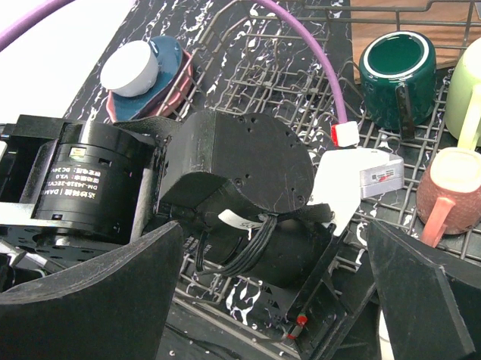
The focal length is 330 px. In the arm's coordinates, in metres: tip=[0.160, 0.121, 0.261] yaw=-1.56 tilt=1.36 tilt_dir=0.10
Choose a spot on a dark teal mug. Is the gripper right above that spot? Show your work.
Dark teal mug: at (398, 56)
Where the gripper would land: (327, 271)
Gap right in the picture: about 0.086 m
Gap up in the picture: about 0.244 m
Picture right, in the arm's axes = (cos(yaw), sin(yaw)) = (cos(-1.56), sin(-1.56)) = (0.011, -1.000)
Picture up, in the arm's axes = (-sin(yaw), cos(yaw)) = (1.000, 0.011)
Move = gap right * picture right + gap up * picture up = 0.086 * (0.011, -1.000) + 0.244 * (1.000, 0.011) = (0.245, -0.083) m
New position = tip + move = (0.160, 0.121) + (0.245, -0.083) = (0.405, 0.038) m
Length of the move = sqrt(0.245^2 + (-0.083)^2) = 0.259 m
Lined up (within 0.02 m)? 0.259 >= 0.02, so no
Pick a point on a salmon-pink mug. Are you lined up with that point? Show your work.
Salmon-pink mug: at (452, 194)
Where the gripper would land: (327, 271)
Gap right in the picture: about 0.102 m
Gap up in the picture: about 0.070 m
Picture right, in the arm's axes = (cos(yaw), sin(yaw)) = (cos(-1.56), sin(-1.56)) = (0.011, -1.000)
Picture up, in the arm's axes = (-sin(yaw), cos(yaw)) = (1.000, 0.011)
Move = gap right * picture right + gap up * picture up = 0.102 * (0.011, -1.000) + 0.070 * (1.000, 0.011) = (0.071, -0.101) m
New position = tip + move = (0.160, 0.121) + (0.071, -0.101) = (0.231, 0.020) m
Length of the move = sqrt(0.071^2 + (-0.101)^2) = 0.123 m
Lined up (within 0.02 m)? 0.123 >= 0.02, so no
